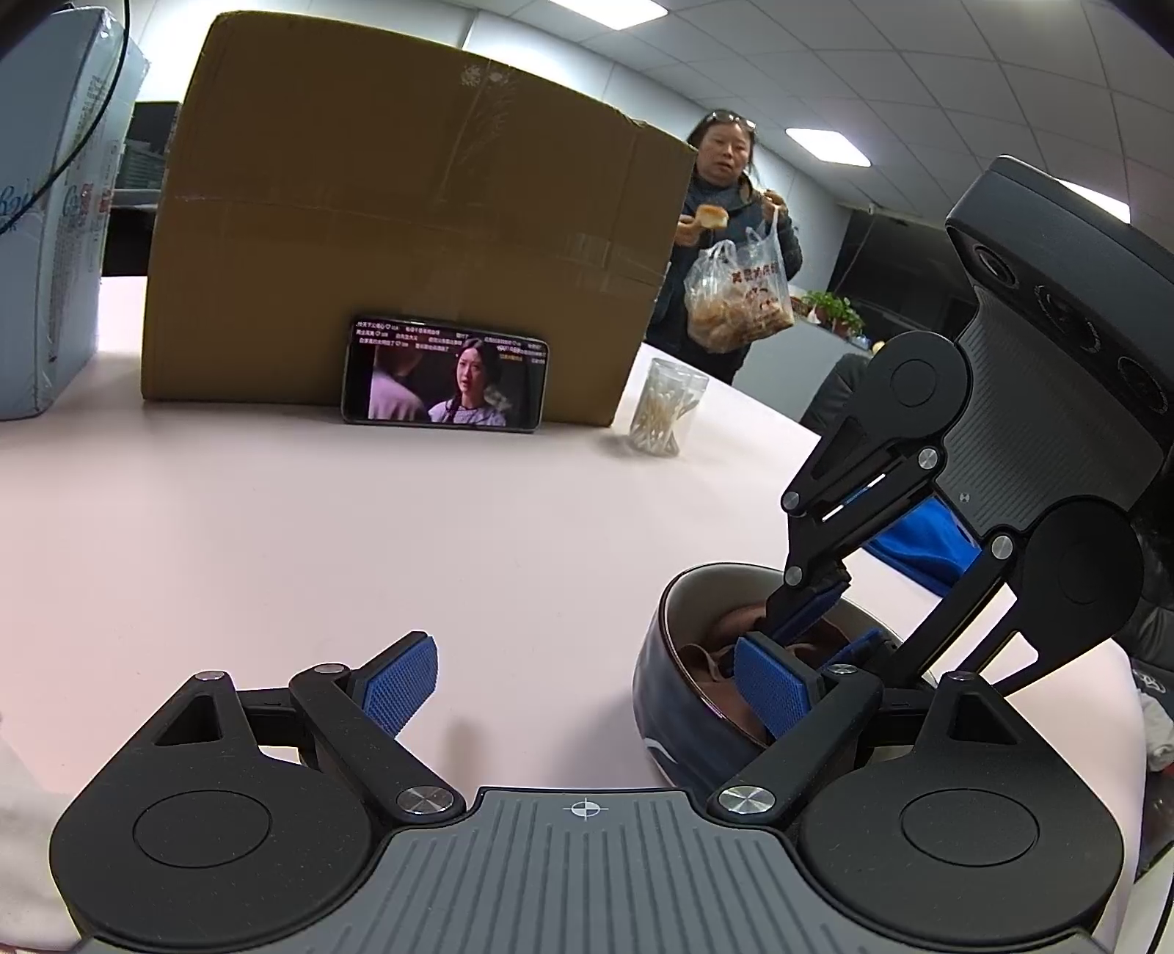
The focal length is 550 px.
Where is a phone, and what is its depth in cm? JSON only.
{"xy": [413, 372], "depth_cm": 36.7}
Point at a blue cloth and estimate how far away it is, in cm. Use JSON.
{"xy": [927, 548], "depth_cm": 44.1}
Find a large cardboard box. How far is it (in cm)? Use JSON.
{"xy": [348, 170], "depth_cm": 28.5}
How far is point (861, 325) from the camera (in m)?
3.641
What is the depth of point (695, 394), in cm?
48.3
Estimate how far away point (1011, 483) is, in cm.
11.6
